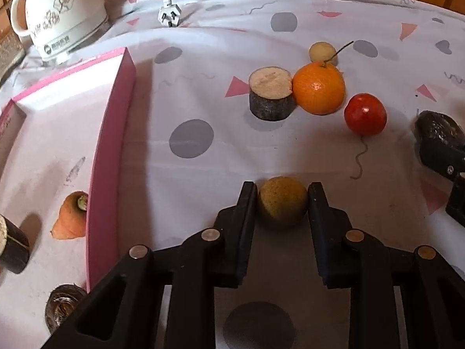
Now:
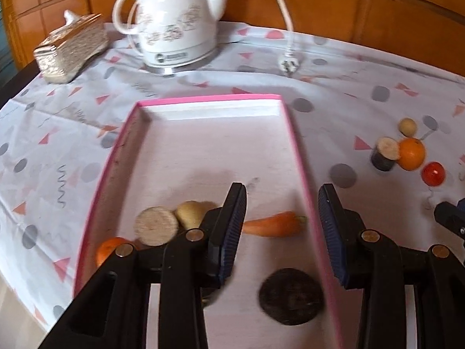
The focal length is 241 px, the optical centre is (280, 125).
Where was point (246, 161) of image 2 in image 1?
[81, 139]
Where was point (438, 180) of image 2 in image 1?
[375, 123]
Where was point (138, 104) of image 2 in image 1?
[11, 101]
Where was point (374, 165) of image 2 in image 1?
[254, 114]
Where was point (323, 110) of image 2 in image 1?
[196, 55]
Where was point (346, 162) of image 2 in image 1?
[202, 117]
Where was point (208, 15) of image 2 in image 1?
out of view
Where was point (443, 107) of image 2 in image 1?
[384, 27]
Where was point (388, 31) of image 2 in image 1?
out of view
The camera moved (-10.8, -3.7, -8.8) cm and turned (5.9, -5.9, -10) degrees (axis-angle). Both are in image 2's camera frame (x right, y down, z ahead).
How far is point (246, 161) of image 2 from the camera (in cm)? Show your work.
Match in image 1: (81, 139)
Lens distortion: too large to triangulate
Estimated depth ≈ 24.4 cm
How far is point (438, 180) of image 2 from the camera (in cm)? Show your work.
Match in image 1: (375, 123)
Lens distortion: too large to triangulate
Estimated depth ≈ 23.2 cm
